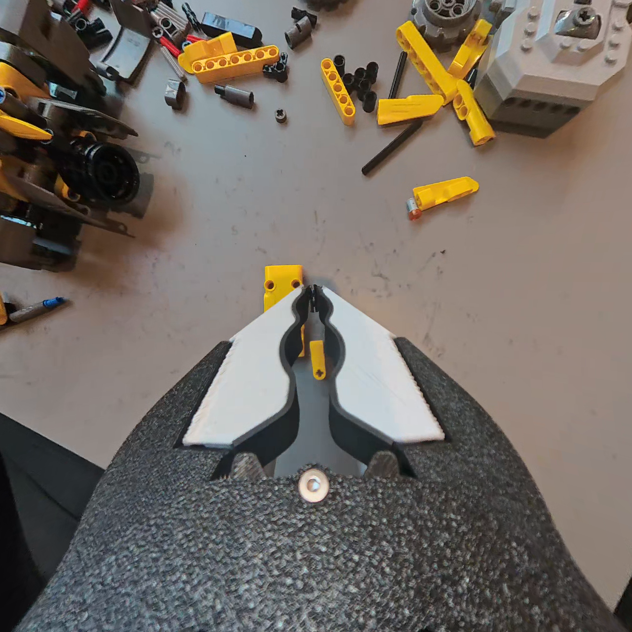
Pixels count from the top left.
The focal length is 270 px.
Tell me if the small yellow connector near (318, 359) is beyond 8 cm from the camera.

Yes.

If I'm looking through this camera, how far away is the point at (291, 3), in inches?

~7 in.

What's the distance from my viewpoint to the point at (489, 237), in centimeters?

~16 cm.

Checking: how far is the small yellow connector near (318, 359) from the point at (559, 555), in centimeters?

~12 cm.

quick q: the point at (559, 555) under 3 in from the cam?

Yes.

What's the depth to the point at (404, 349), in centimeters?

~9 cm.

